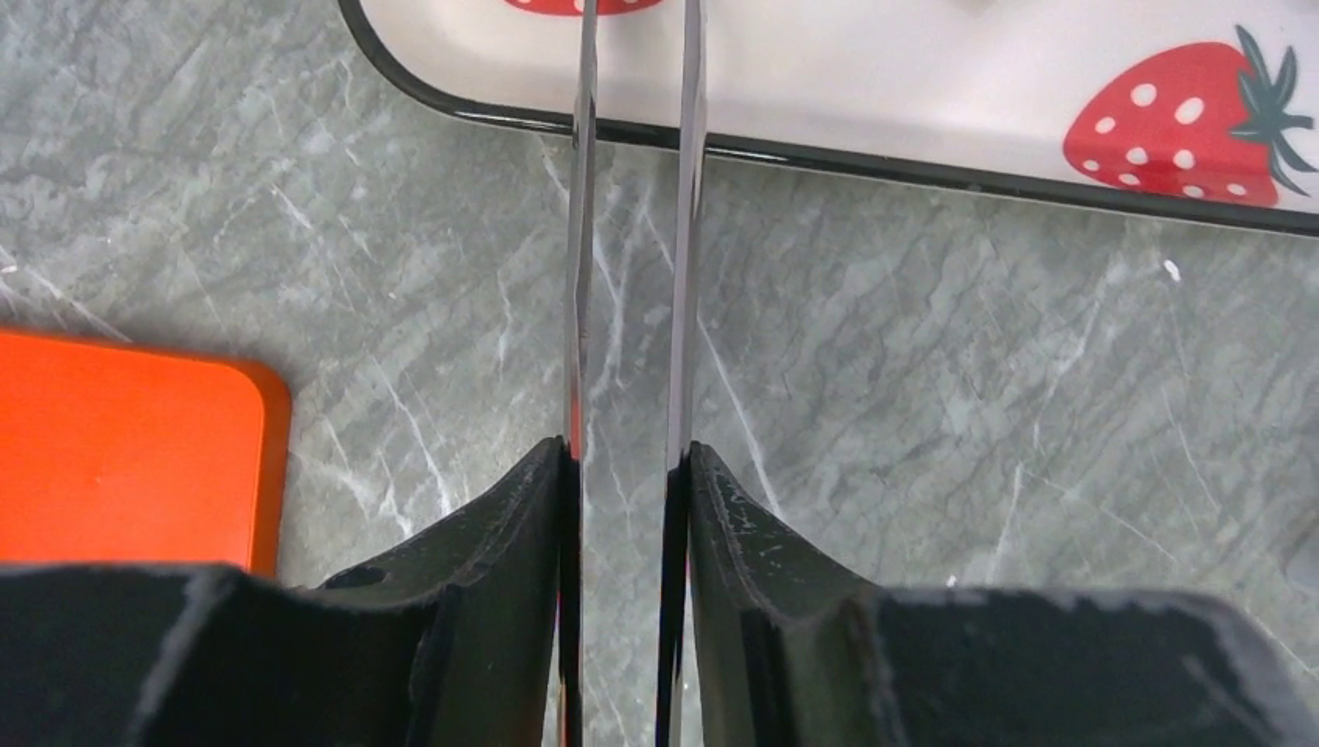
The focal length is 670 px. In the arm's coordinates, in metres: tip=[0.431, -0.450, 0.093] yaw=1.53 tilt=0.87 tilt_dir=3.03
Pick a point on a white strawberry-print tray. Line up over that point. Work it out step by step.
White strawberry-print tray: pixel (1137, 97)
Spot straight below the gripper: (622, 427)
Gap right in the image ≈ 0.166 m
Gap up in the image ≈ 0.109 m
Image right, in the arm's axes = (cos(yaw), sin(yaw)) = (cos(1.53), sin(1.53)) = (0.041, 0.999)
Image up, in the arm's axes = (-sin(yaw), cos(yaw)) = (-0.999, 0.041)
Move = gap right × image right + gap up × image up = 0.166 × (0.041, 0.999) + 0.109 × (-0.999, 0.041) = (-0.102, 0.170) m
Goal = tip + move = (0.431, -0.450) + (-0.102, 0.170) = (0.329, -0.280) m
Distance to move = √((-0.102)² + 0.170²) = 0.198 m
Lined up before the move (within 0.02 m)? 0.198 ≥ 0.02, so no
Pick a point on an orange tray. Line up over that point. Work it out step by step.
Orange tray: pixel (143, 431)
Spot straight below the gripper: (622, 427)
Gap right in the image ≈ -0.147 m
Gap up in the image ≈ -0.002 m
Image right, in the arm's axes = (cos(yaw), sin(yaw)) = (cos(1.53), sin(1.53)) = (0.041, 0.999)
Image up, in the arm's axes = (-sin(yaw), cos(yaw)) = (-0.999, 0.041)
Move = gap right × image right + gap up × image up = -0.147 × (0.041, 0.999) + (-0.002) × (-0.999, 0.041) = (-0.004, -0.147) m
Goal = tip + move = (0.431, -0.450) + (-0.004, -0.147) = (0.427, -0.597) m
Distance to move = √((-0.004)² + (-0.147)²) = 0.147 m
Lined up before the move (within 0.02 m)? 0.147 ≥ 0.02, so no
